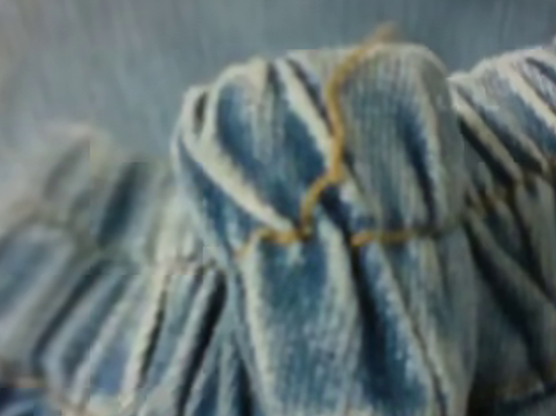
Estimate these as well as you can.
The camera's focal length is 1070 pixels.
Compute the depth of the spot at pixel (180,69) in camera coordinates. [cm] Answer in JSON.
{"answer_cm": 21.3}
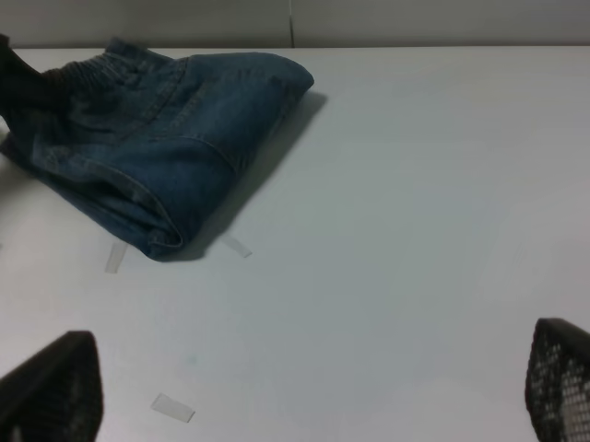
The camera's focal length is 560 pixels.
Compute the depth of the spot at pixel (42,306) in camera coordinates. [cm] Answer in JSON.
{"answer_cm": 44.0}
